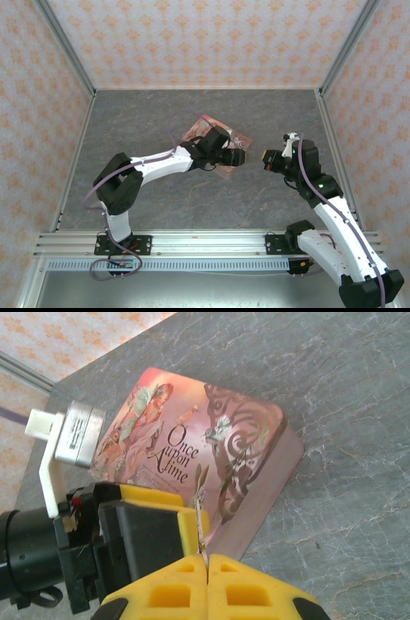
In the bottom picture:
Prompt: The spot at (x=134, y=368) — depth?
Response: approx. 23.1 in

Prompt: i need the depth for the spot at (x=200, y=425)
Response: approx. 11.6 in

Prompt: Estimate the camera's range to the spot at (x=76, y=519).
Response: approx. 7.2 in

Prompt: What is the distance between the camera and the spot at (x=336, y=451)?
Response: approx. 11.3 in

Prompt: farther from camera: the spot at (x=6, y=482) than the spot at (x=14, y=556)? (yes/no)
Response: yes

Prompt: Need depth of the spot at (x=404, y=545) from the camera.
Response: approx. 9.0 in

